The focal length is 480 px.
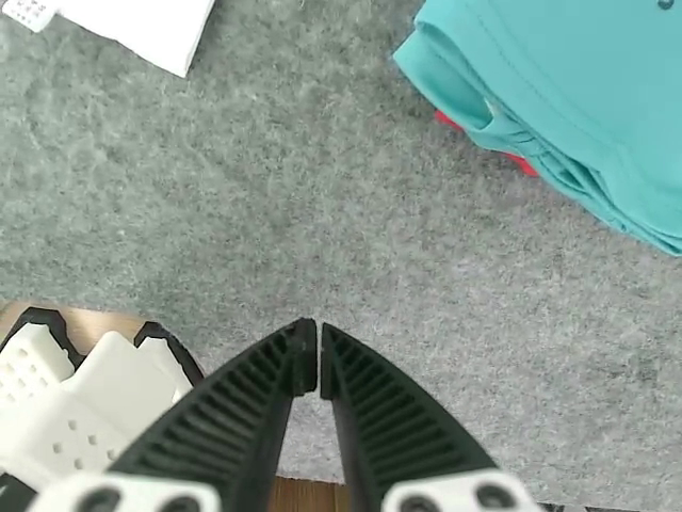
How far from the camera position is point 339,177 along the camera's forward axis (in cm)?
21.4

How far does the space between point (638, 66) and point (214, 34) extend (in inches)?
6.21

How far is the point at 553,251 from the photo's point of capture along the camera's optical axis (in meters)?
0.236

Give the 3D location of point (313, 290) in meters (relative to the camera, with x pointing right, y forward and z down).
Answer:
(-0.019, 0.235, 0.017)

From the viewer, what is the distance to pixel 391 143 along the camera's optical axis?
21.0 cm

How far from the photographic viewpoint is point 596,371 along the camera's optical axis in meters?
0.266

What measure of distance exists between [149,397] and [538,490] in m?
0.238

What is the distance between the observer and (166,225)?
0.218 meters

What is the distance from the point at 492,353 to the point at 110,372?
183mm

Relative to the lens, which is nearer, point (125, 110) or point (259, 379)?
point (259, 379)

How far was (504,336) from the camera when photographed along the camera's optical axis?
25.3 cm

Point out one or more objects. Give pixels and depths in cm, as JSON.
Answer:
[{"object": "teal shirt", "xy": [554, 96], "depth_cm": 16.6}]

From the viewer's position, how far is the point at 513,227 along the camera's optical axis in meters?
0.229

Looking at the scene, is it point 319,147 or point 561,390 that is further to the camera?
point 561,390

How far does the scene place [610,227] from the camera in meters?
0.233

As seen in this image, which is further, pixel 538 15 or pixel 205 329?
pixel 205 329

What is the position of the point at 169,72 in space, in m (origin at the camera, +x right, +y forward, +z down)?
(-0.072, 0.192, -0.073)

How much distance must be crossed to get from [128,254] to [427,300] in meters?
0.144
